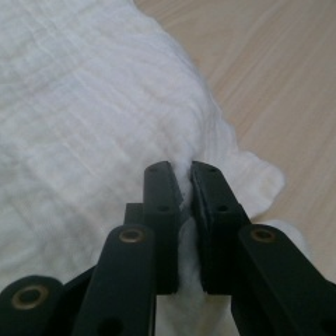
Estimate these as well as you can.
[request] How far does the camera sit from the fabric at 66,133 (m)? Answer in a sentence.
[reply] From the lens, the fabric at 66,133 is about 0.119 m away.
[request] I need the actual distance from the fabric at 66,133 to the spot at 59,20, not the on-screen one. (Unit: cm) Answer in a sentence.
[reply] The fabric at 66,133 and the spot at 59,20 are 8.0 cm apart.
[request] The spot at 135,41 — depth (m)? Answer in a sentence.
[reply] From where the picture was taken, the spot at 135,41 is about 0.162 m away.
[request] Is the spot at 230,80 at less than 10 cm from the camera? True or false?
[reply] False
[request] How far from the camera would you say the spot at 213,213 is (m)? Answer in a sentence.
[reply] The spot at 213,213 lies at roughly 0.079 m from the camera.
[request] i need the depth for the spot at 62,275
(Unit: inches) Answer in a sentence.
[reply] Along the camera's viewing axis, the spot at 62,275 is 3.5 in out.
